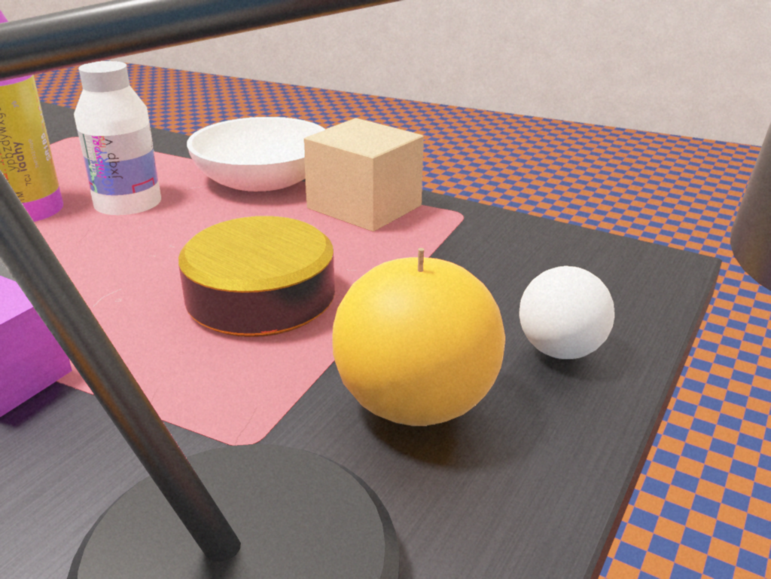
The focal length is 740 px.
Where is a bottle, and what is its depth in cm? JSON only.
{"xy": [116, 141], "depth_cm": 49.6}
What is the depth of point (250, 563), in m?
0.25
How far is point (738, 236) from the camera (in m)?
0.21
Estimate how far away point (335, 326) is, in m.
0.32
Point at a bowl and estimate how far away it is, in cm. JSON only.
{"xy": [253, 148], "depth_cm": 60.8}
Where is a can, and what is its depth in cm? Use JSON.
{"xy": [257, 275], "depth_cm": 37.8}
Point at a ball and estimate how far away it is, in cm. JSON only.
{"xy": [567, 313], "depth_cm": 34.9}
